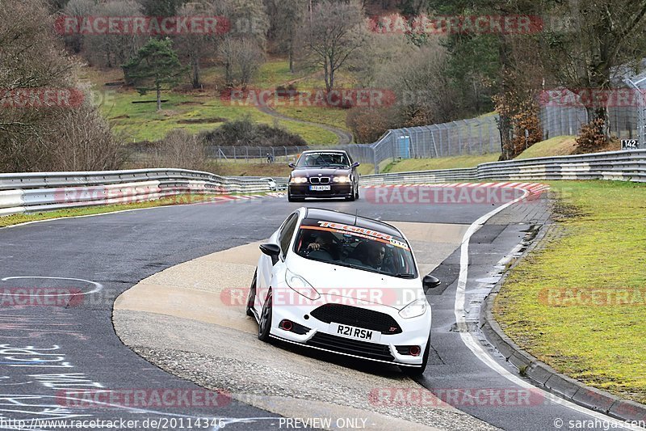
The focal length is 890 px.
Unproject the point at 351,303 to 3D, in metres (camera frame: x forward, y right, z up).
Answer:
(9.45, 0.31, -0.94)

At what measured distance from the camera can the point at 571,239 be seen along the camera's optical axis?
747 inches

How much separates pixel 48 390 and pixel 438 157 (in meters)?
66.7

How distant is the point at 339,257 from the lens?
10.5 m

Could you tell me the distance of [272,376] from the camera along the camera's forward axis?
26.8 ft

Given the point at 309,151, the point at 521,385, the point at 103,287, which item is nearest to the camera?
the point at 521,385

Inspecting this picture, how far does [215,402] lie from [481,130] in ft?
203

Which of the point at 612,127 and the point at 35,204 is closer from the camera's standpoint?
the point at 35,204

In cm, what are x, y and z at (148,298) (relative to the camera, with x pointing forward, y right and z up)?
(1185, -233, -111)

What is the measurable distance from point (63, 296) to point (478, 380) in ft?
17.8

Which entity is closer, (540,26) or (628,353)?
(628,353)

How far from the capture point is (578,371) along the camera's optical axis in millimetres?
9344

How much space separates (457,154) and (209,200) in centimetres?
3710

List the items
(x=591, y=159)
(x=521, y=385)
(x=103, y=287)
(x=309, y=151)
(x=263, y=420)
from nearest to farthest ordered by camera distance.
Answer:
(x=263, y=420), (x=521, y=385), (x=103, y=287), (x=309, y=151), (x=591, y=159)

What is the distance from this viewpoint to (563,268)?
15.7 m

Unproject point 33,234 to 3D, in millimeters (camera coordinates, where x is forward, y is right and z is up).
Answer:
(18109, -5911, -396)

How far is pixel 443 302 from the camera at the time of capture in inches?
552

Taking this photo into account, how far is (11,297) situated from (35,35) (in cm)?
3059

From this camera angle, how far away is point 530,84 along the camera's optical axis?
57.4 metres

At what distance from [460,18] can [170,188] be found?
36365 mm

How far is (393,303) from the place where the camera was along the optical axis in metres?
9.66

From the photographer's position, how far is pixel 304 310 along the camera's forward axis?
946 centimetres

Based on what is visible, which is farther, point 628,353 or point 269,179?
point 269,179
